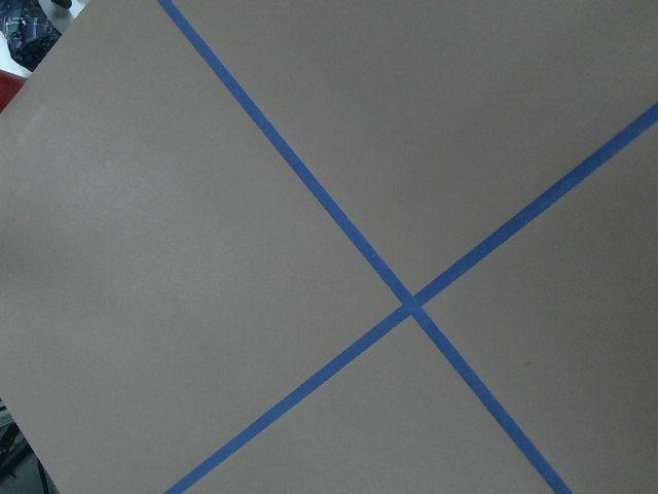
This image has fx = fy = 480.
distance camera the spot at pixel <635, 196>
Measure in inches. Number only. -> 12.5
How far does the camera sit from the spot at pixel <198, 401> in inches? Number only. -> 16.7
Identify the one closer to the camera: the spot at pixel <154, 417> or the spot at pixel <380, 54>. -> spot at pixel <380, 54>
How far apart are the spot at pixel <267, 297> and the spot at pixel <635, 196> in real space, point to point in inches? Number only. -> 11.0
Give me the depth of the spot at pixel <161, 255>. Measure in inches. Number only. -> 16.9
